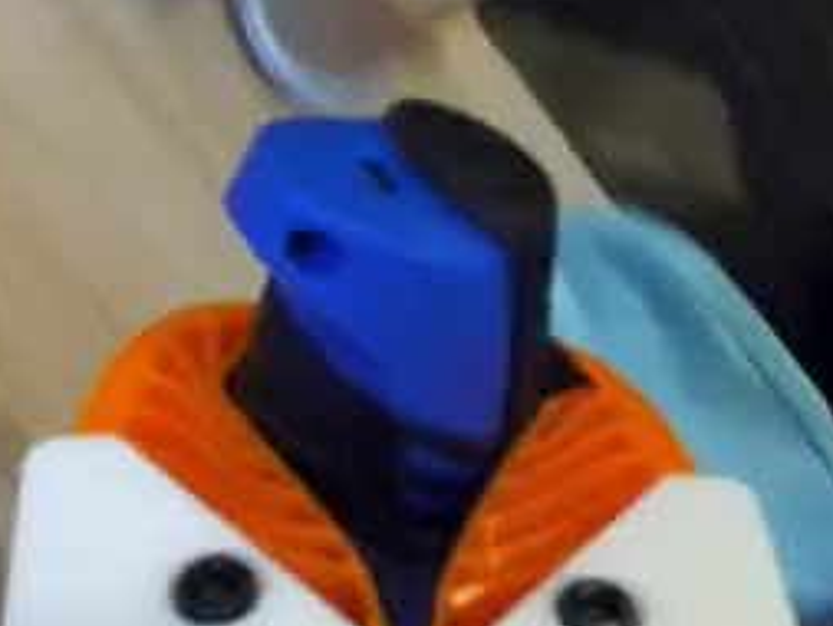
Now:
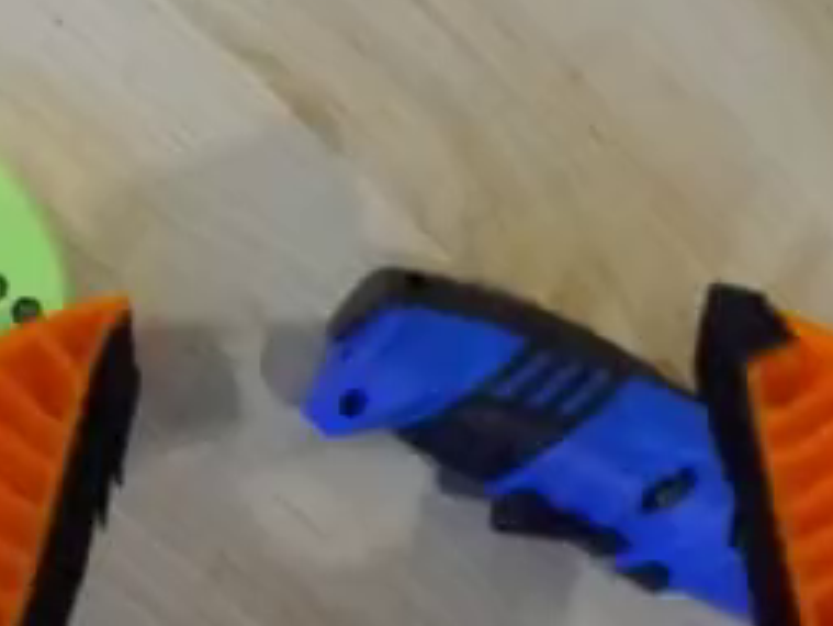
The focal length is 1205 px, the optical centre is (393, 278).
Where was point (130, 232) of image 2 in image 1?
out of view
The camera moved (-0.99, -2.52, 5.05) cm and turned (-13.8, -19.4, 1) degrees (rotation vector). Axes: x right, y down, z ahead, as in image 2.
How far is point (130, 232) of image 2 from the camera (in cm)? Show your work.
Same point in image 1: out of view, so can't triangulate
Depth by eye ≈ 28.6 cm
